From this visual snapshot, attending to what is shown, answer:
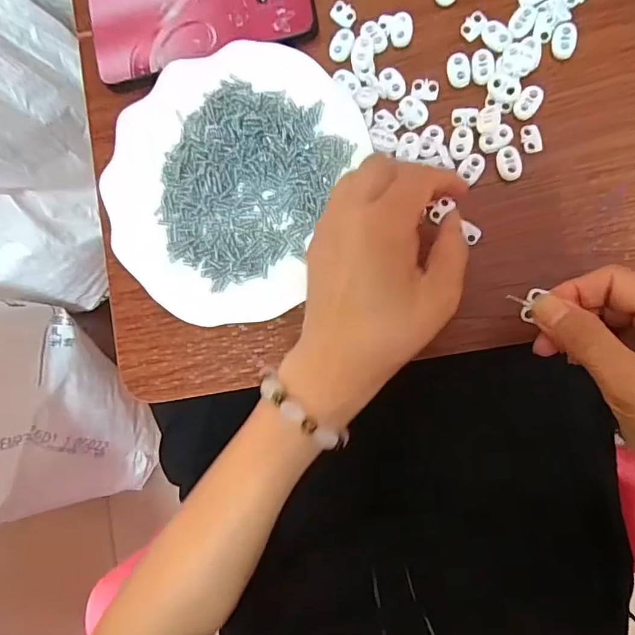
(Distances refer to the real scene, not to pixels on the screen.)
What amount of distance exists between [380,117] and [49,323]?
0.601 meters

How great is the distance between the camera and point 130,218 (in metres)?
0.355

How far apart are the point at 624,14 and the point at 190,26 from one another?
11.83 inches

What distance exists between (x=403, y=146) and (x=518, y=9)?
4.79 inches

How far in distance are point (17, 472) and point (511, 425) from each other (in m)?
0.650

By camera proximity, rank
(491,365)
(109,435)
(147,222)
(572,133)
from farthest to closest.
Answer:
(109,435), (491,365), (147,222), (572,133)

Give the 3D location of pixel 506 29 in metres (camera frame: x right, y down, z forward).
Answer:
(0.129, -0.193, 0.326)

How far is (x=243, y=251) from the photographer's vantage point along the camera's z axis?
1.130 ft

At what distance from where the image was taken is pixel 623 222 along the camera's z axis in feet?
0.993

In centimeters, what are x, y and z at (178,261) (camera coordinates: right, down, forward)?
(-9.6, -3.7, 34.8)

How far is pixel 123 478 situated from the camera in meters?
0.800

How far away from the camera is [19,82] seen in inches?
23.38

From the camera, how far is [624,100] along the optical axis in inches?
12.26

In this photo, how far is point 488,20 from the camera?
0.330 m

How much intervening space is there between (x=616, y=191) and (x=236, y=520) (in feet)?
1.037

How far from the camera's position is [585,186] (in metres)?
0.309

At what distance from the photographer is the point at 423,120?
13.12 inches

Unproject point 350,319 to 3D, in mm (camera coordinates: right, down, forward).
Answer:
(17, 2, 233)

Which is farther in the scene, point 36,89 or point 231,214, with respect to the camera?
point 36,89

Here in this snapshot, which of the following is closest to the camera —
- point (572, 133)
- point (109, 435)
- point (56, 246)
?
point (572, 133)

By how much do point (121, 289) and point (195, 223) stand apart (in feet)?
0.248

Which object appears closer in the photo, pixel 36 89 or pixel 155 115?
pixel 155 115

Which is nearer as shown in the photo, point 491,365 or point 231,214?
point 231,214
